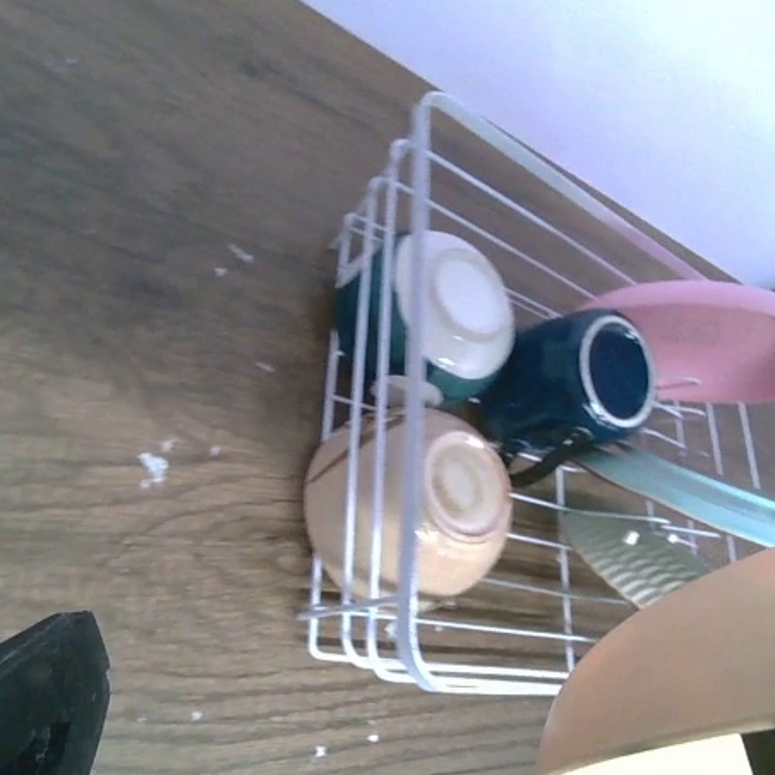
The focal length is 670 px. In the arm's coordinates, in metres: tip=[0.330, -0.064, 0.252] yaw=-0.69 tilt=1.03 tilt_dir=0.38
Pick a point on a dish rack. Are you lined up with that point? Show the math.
Dish rack: pixel (516, 631)
Going straight down, the gripper lands at: (46, 688)
Error right in the image ≈ 0.264 m
Error up in the image ≈ 0.035 m
Image right, in the arm's axes = (cos(yaw), sin(yaw)) = (cos(-0.69), sin(-0.69)) = (0.771, -0.637)
Image up, in the arm's axes = (-sin(yaw), cos(yaw)) = (0.637, 0.771)
Move = error right × image right + error up × image up = 0.264 × (0.771, -0.637) + 0.035 × (0.637, 0.771) = (0.226, -0.141) m
Goal = tip + move = (0.330, -0.064) + (0.226, -0.141) = (0.556, -0.205) m
Length of the move = √(0.226² + (-0.141)²) = 0.266 m
Lined up (within 0.02 m)? 0.266 ≥ 0.02, so no
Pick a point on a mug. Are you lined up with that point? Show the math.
Mug: pixel (573, 391)
Going straight down, the gripper lands at: (46, 688)
Error right in the image ≈ 0.233 m
Error up in the image ≈ 0.161 m
Image right, in the arm's axes = (cos(yaw), sin(yaw)) = (cos(-0.69), sin(-0.69)) = (0.771, -0.637)
Image up, in the arm's axes = (-sin(yaw), cos(yaw)) = (0.637, 0.771)
Move = error right × image right + error up × image up = 0.233 × (0.771, -0.637) + 0.161 × (0.637, 0.771) = (0.282, -0.024) m
Goal = tip + move = (0.330, -0.064) + (0.282, -0.024) = (0.612, -0.088) m
Length of the move = √(0.282² + (-0.024)²) = 0.283 m
Lined up (within 0.02 m)? 0.283 ≥ 0.02, so no
